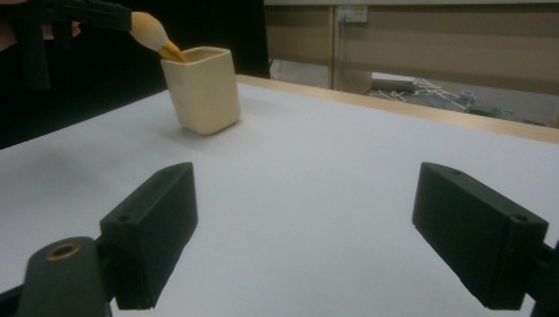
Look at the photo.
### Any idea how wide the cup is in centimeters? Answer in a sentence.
Width-wise, the cup comes in at 9.3 centimeters.

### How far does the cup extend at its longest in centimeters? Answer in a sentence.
Physically, the cup is about 13.4 centimeters in length.

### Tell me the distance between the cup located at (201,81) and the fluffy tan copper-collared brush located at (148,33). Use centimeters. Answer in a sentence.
Measured point to point, the cup located at (201,81) and the fluffy tan copper-collared brush located at (148,33) are 8.2 centimeters apart.

